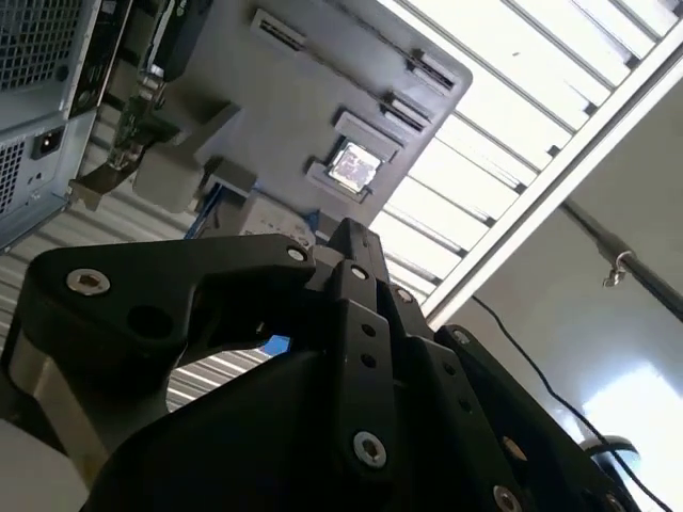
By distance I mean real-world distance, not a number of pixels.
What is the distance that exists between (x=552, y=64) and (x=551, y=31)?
23 millimetres

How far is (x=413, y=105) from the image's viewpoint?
326 mm

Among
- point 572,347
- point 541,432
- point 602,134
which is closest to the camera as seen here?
point 541,432

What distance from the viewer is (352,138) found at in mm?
334

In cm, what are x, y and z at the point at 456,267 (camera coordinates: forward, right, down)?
(41.7, 11.4, 1.2)

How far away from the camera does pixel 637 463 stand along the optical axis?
184.0 cm

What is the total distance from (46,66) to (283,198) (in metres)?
0.186

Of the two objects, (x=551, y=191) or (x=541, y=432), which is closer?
(x=541, y=432)

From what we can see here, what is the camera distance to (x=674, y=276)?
1322mm

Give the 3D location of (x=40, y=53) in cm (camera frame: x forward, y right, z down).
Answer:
(22.9, -16.5, -11.0)

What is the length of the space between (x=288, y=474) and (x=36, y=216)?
374 mm

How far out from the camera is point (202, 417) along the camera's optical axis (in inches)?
2.49

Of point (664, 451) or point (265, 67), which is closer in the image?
point (265, 67)

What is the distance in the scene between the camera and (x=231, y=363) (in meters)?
0.481

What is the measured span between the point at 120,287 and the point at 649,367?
192.8cm

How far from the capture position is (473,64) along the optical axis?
319mm

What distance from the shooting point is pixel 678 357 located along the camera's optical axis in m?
1.512

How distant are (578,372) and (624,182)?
2.521 ft

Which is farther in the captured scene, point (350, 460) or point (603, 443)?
point (603, 443)

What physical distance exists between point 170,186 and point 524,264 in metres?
1.283

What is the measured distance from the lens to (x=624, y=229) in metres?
1.251

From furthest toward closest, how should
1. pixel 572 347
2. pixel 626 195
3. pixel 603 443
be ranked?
pixel 603 443 → pixel 572 347 → pixel 626 195

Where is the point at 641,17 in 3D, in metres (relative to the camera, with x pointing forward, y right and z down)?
(0.301, 0.217, -0.171)
